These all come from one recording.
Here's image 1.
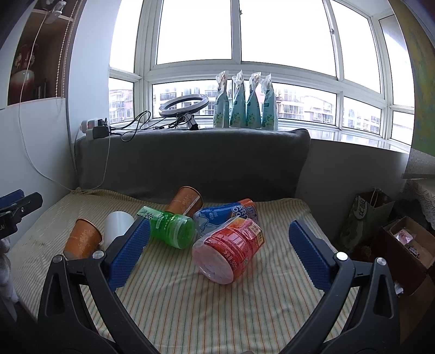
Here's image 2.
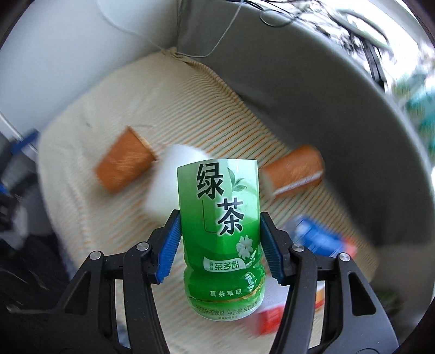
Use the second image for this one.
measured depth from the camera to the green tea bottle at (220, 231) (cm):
9.1
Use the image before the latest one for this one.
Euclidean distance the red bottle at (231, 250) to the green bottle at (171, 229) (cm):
12.2
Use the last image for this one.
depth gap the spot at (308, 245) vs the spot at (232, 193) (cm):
7.4
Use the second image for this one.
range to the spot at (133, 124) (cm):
28.2
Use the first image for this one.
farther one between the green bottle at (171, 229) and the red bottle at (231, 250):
green bottle
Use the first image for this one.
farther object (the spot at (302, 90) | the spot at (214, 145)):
spot at (302, 90)
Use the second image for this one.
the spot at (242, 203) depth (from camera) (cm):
9.6
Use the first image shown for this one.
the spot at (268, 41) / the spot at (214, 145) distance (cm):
112.6
